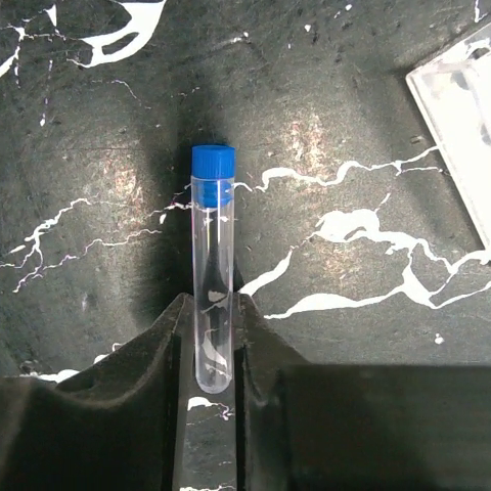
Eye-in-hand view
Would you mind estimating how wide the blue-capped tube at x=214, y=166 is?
1.3 centimeters
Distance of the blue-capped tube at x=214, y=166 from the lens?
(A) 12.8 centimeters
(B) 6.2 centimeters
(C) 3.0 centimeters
A
